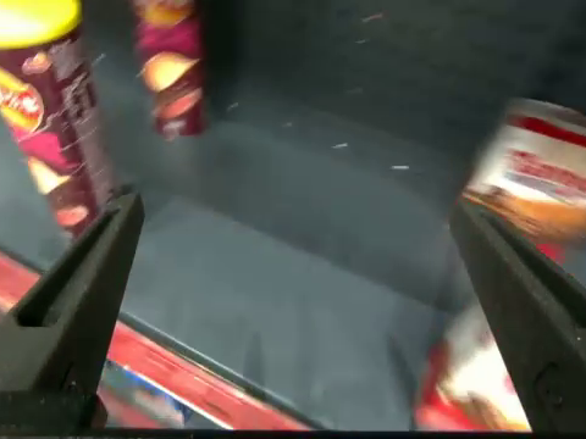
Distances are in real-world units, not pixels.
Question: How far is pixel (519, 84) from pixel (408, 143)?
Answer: 4.8 inches

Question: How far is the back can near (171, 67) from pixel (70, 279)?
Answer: 15.2 inches

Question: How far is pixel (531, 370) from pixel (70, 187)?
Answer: 13.0 inches

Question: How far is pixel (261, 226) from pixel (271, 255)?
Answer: 1.4 inches

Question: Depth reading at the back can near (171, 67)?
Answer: 16.5 inches

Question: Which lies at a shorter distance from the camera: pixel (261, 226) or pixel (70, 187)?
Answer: Pixel (70, 187)

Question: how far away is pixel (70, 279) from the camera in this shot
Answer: 3.4 inches

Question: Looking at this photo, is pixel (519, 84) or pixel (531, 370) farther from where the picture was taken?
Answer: Pixel (519, 84)

